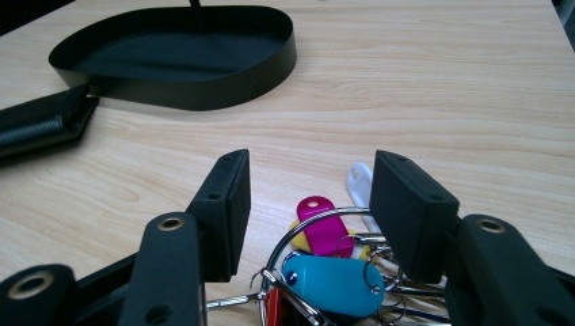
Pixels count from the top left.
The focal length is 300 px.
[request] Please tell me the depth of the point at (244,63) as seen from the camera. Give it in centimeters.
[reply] 30.8 centimetres
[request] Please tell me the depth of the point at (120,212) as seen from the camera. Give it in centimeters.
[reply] 19.5 centimetres
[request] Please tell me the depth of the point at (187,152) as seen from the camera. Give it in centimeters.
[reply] 22.7 centimetres
